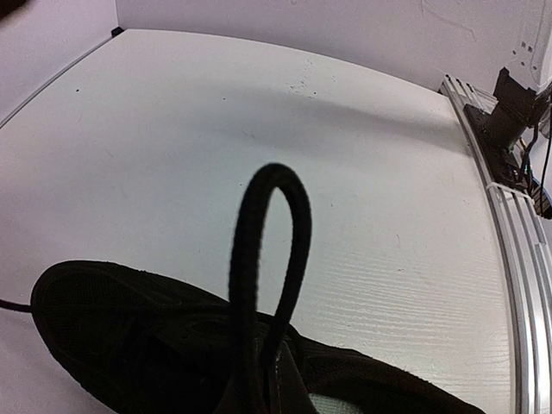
<question>Sideways, where's the shoe compared to the fingertips? Tell me briefly.</question>
<answer>That's 54mm left.</answer>
<question>Moving forward 30mm along where it's aimed, does the hand stay short of the shoe? Reply YES or NO.</question>
<answer>NO</answer>
